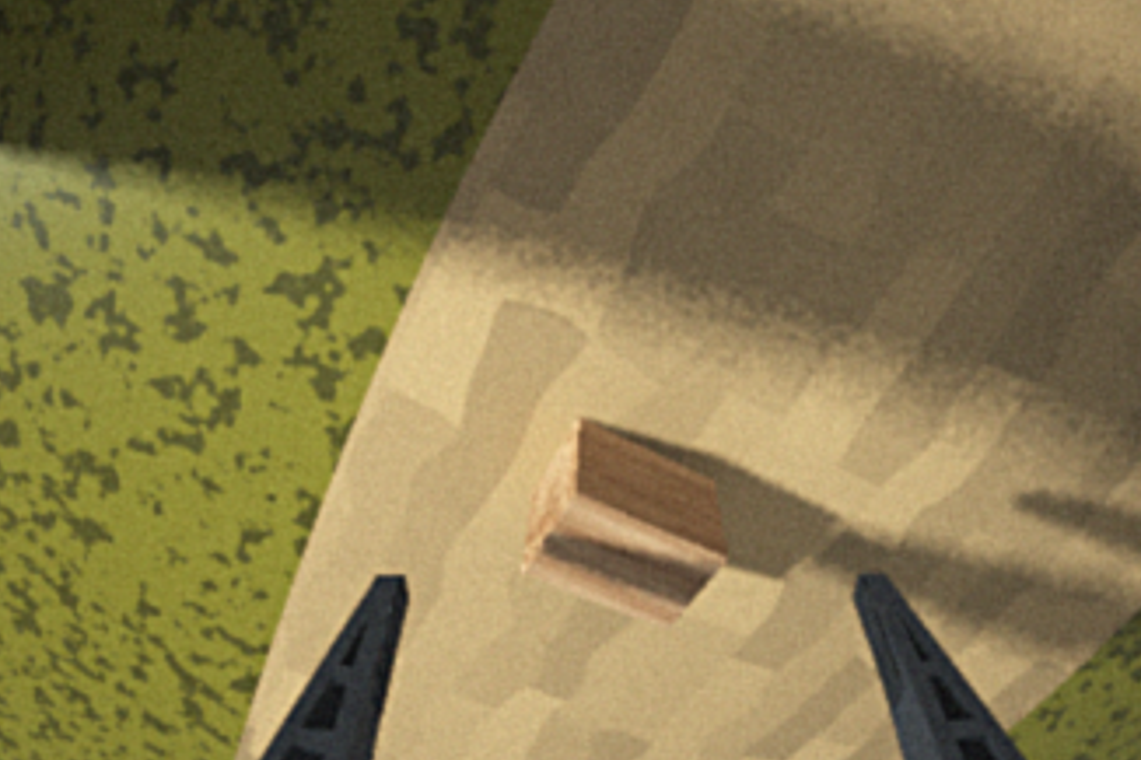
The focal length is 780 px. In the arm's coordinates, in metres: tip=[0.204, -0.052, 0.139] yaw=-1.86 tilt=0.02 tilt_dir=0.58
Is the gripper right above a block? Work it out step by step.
Block: at (624, 527)
Spot straight below the gripper: (627, 433)
Offset right in the image ≈ -0.001 m
Offset up in the image ≈ -0.004 m
Image right, in the arm's axes = (cos(yaw), sin(yaw)) = (cos(-1.86), sin(-1.86)) = (-0.285, -0.958)
Image up, in the arm's axes = (-sin(yaw), cos(yaw)) = (0.958, -0.285)
Move = offset right × image right + offset up × image up = -0.001 × (-0.285, -0.958) + (-0.004) × (0.958, -0.285) = (-0.004, 0.002) m
Target = tip + move = (0.204, -0.052) + (-0.004, 0.002) = (0.200, -0.050) m
Length of the move = √((-0.004)² + 0.002²) = 0.004 m
Lined up (within 0.02 m)? 0.004 < 0.02, so yes
